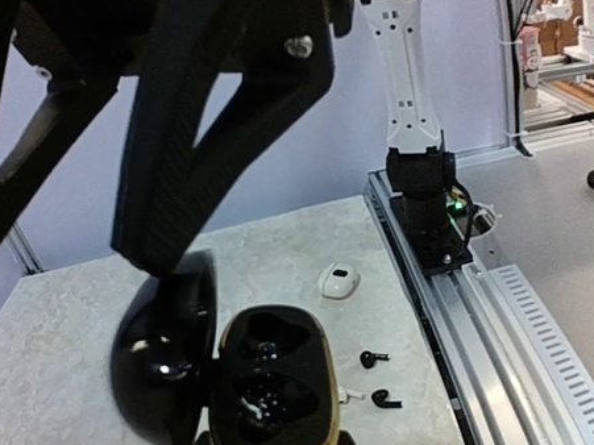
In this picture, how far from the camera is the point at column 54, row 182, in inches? approximately 30.7 inches
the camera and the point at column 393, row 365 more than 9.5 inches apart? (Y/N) Y
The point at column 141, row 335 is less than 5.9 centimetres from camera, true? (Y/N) N
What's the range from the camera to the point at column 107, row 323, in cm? approximately 61.6 centimetres
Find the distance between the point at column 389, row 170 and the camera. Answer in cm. approximately 55.1 centimetres
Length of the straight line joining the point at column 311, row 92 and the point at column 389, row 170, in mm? approximately 454 millimetres
